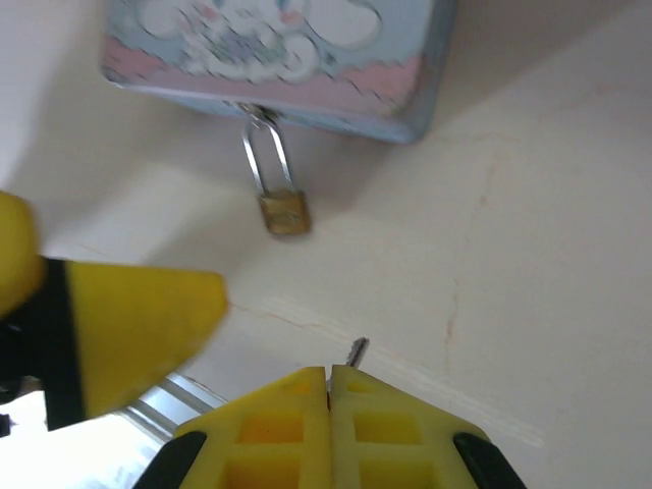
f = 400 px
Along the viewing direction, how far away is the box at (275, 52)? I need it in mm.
179 mm.
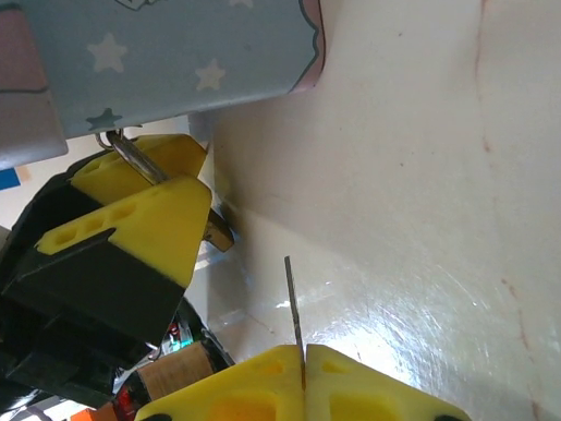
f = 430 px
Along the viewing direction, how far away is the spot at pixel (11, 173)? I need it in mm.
649 mm.
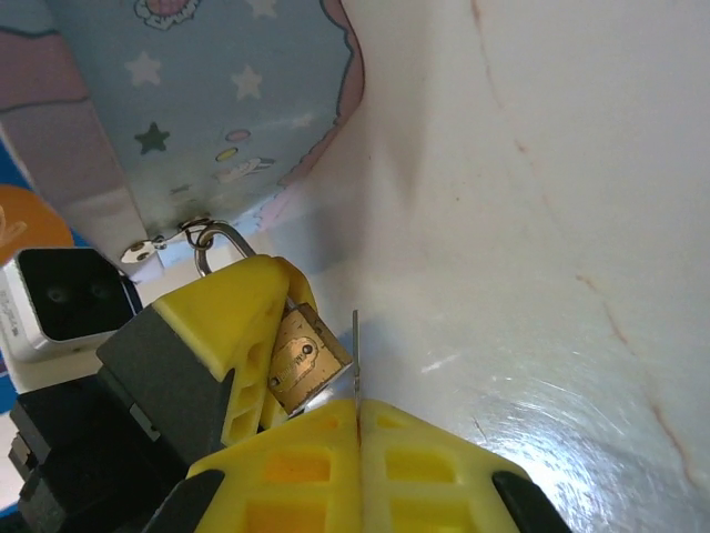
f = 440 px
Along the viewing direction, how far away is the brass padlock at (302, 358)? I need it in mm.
142 mm.
